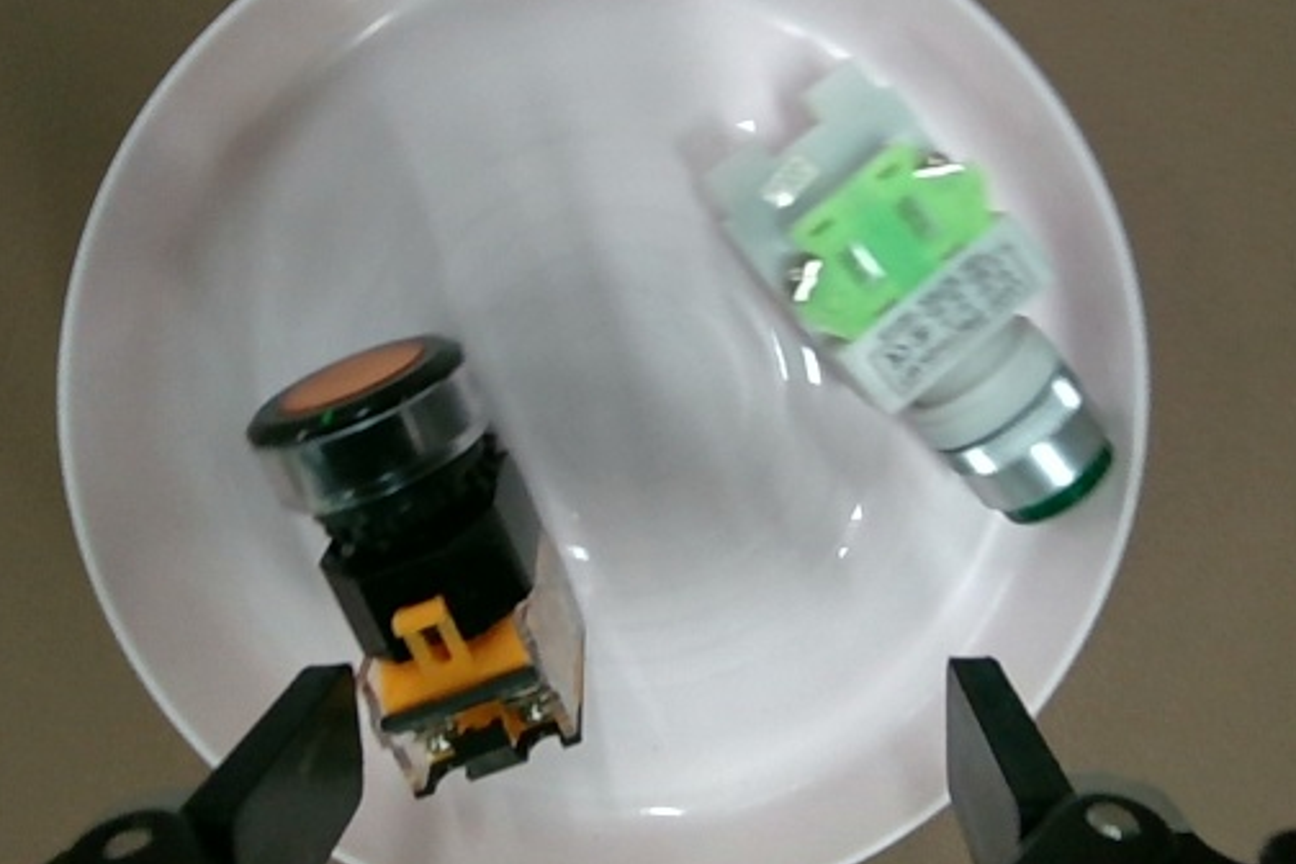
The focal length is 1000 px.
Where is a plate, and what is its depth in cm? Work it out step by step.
Pixel: (451, 129)
Edges: (60, 393), (1145, 393)
Apparent size = 1145 - 60 = 1085 px
Actual size ≈ 18.3 cm
Distance from the camera = focal length * actual size / apparent size = 1000 * 18.3 / 1085 = 16.9 cm
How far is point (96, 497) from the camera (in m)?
0.17
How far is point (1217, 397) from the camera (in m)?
0.20
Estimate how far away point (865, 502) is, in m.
0.19
